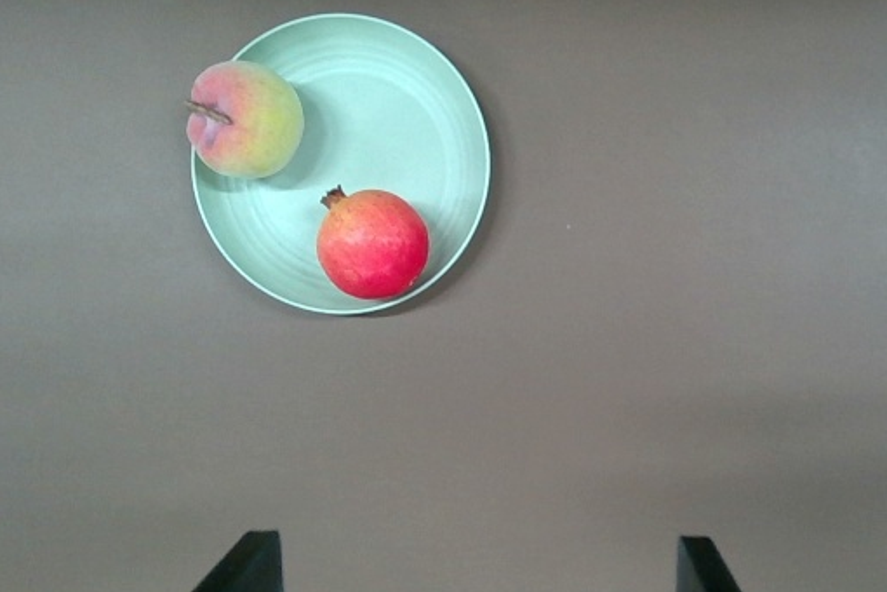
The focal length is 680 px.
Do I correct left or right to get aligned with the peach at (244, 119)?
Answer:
Left for the peach at (244, 119).
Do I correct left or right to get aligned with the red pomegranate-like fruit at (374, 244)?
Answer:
Left for the red pomegranate-like fruit at (374, 244).
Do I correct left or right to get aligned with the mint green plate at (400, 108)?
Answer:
Left for the mint green plate at (400, 108).
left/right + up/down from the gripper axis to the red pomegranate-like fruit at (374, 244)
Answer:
Go 9.5 cm to the left and 6.6 cm up.
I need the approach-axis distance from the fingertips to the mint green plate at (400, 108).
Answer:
Something like 39.2 cm.
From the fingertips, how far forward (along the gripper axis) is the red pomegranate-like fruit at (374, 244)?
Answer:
Approximately 31.8 cm.
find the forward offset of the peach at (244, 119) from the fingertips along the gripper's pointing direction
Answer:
Approximately 32.0 cm.
